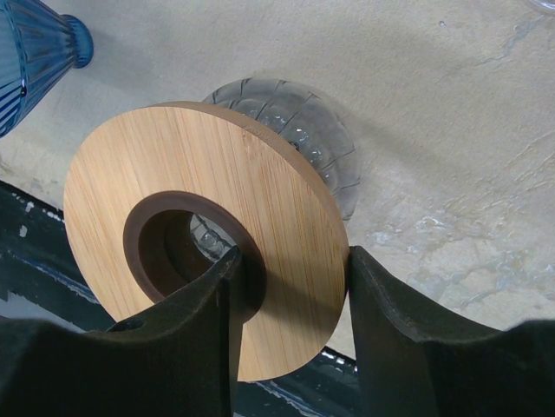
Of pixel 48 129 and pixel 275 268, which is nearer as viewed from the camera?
pixel 275 268

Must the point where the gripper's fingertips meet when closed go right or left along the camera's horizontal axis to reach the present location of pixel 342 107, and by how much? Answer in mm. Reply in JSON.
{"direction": "right", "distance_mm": 29}

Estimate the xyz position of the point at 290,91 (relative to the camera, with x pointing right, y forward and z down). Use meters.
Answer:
(0.007, 0.206, -0.064)

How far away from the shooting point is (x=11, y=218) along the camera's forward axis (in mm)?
339

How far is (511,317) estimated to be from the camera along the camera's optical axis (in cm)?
22.6

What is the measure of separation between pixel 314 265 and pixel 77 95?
0.225 meters

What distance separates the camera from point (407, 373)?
6.6 cm

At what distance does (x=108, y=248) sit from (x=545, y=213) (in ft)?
0.722

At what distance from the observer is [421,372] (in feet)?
0.192

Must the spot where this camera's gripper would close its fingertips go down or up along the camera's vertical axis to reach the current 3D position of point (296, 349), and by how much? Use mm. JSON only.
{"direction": "down", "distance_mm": 38}

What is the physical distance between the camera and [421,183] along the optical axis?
0.213 meters

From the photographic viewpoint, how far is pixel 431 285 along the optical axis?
9.29 inches

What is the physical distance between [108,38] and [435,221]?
23.1 centimetres

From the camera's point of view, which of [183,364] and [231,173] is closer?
[183,364]

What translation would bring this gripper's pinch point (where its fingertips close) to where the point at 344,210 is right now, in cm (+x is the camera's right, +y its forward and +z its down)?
(3.3, 8.1, -1.6)

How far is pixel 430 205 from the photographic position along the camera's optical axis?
216mm

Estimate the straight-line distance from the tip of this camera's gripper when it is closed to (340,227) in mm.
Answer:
23

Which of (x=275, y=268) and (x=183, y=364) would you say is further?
(x=275, y=268)

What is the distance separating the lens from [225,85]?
0.207 meters

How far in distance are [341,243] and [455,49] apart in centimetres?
12.4

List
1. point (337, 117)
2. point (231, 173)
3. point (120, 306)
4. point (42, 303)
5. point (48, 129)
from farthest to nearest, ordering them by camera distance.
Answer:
1. point (42, 303)
2. point (48, 129)
3. point (337, 117)
4. point (120, 306)
5. point (231, 173)

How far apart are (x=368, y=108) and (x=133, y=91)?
152 mm

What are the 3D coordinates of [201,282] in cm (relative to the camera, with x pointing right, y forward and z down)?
(-2.1, 10.5, 2.0)

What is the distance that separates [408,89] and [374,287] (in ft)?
0.445

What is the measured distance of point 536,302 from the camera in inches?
8.55

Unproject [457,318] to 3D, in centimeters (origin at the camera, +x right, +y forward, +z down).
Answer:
(3.8, 7.6, 2.3)

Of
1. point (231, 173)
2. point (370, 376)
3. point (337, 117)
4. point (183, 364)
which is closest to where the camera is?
point (183, 364)
